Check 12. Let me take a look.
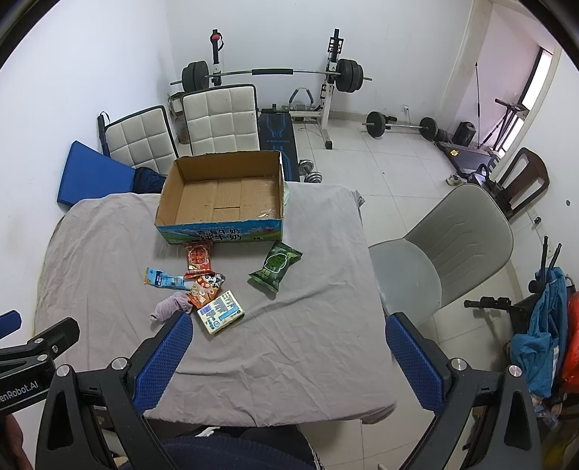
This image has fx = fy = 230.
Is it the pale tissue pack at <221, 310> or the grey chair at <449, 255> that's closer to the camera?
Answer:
The pale tissue pack sits closer.
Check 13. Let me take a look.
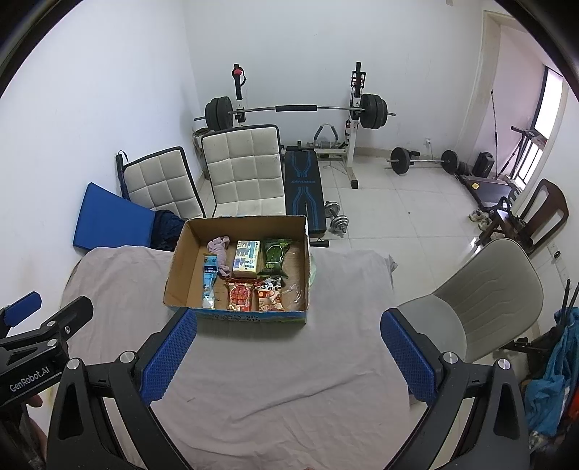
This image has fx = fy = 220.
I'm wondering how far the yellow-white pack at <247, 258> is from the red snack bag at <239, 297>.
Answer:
About 99 millimeters, straight-line.
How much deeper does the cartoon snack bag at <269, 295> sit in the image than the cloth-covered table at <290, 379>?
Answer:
82 millimeters farther.
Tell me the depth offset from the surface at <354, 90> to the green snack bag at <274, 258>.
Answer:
My estimate is -872 millimeters.
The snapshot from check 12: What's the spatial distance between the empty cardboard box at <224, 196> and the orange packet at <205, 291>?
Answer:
roughly 311 millimeters
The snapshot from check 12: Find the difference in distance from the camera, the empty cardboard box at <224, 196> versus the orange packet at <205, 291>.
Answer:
191 millimeters.
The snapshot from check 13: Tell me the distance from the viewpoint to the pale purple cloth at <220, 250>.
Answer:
I'd estimate 587 millimeters.
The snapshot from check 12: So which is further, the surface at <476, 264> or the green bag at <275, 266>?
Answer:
The surface at <476, 264> is more distant.
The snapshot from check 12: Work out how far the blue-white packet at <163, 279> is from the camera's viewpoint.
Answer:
532 millimeters.
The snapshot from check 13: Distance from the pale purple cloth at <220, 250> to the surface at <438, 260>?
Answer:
Just about 1540 millimeters.
